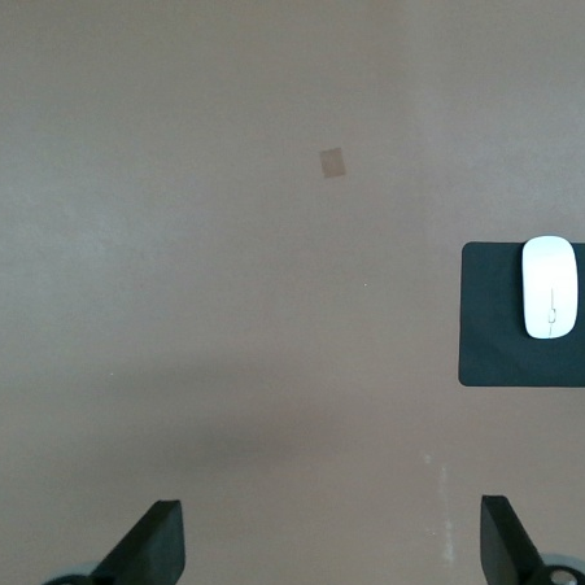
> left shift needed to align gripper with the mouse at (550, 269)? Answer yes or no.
no
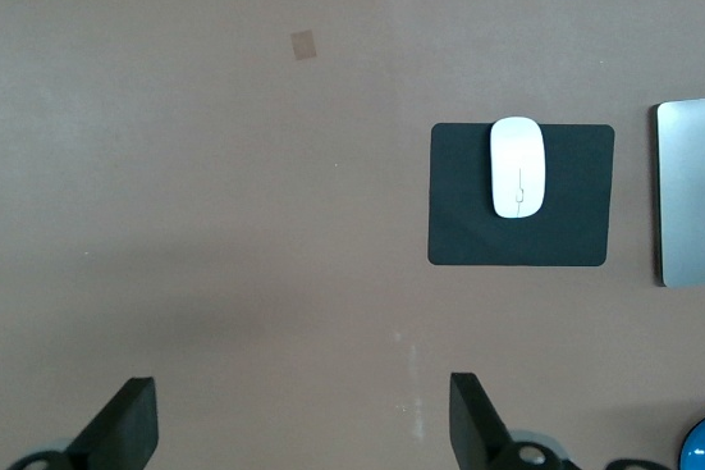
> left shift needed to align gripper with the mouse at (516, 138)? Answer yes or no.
no
